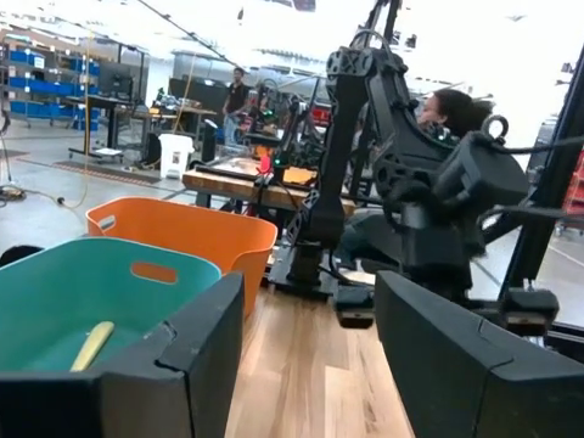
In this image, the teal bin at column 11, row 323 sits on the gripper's left.
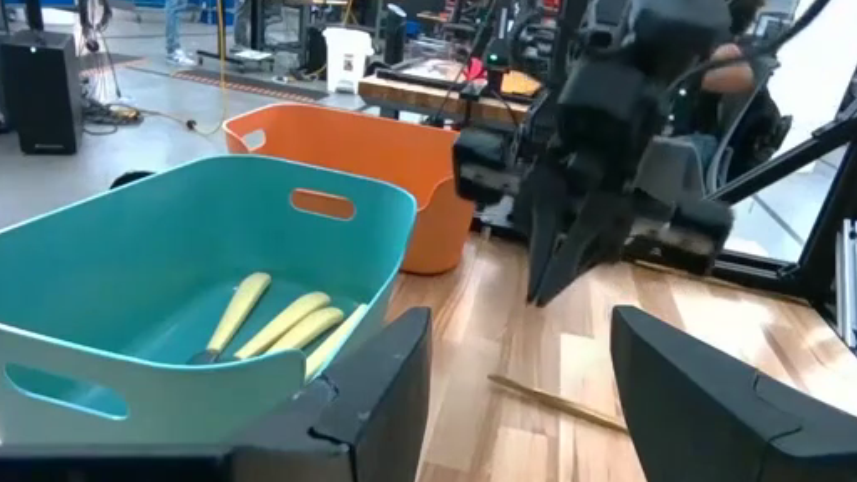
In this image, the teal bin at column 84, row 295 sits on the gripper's left.
